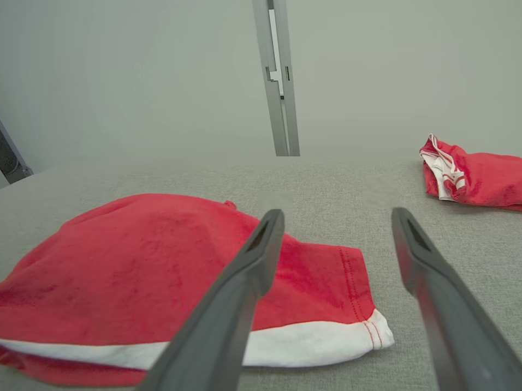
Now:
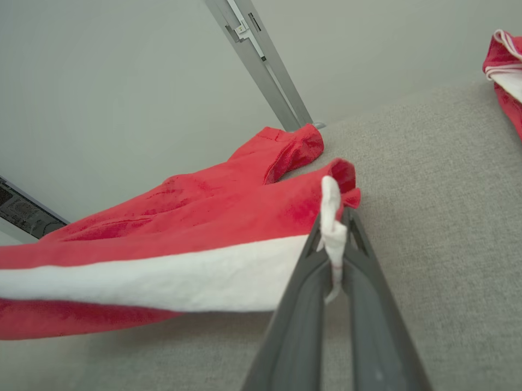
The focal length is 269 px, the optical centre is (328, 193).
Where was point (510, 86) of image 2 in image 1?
[428, 161]
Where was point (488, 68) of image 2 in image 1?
[422, 151]
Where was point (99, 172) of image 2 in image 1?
[91, 129]
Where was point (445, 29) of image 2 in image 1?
[410, 129]
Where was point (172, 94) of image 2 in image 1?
[199, 94]
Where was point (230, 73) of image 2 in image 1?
[253, 98]
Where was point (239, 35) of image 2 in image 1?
[271, 77]
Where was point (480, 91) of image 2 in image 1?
[416, 164]
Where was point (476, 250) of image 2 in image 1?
[391, 220]
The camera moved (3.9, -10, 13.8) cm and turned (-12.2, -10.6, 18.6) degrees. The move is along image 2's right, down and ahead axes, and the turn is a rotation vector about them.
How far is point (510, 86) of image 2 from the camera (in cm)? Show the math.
Same point in image 1: (428, 161)
Lens distortion: small
With the camera's turn undone = (428, 161) rotated by (12.2, 10.6, -18.6) degrees = (469, 50)
Parallax in x = 469 - 510 = -41 px
Pixels from centre = 469 - 328 = 141 px
Depth = (focal length × move right - pixels from centre × move ahead) / parallax = (269 × 3.9 - 141 × 13.8) / (-41) = (1049.1 - 1945.8) / (-41) = -896.7 / (-41) = 21.9 cm
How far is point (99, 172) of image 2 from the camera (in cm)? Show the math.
Same point in image 1: (91, 129)
Lens distortion: too large to triangulate
Depth ≈ 81.1 cm
